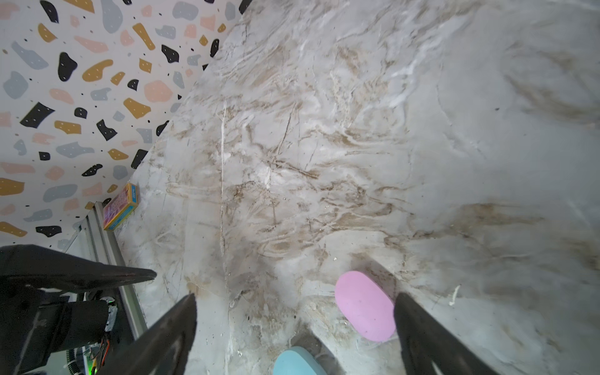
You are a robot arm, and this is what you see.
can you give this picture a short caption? gripper over a marbled tabletop
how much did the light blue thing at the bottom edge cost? can't tell from the photo
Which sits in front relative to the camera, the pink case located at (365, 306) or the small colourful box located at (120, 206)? The pink case.
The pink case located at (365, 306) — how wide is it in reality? 4.2 cm.
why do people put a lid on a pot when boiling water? it keeps the heat in, so the water boils faster.
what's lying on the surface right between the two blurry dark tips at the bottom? a pink oval object
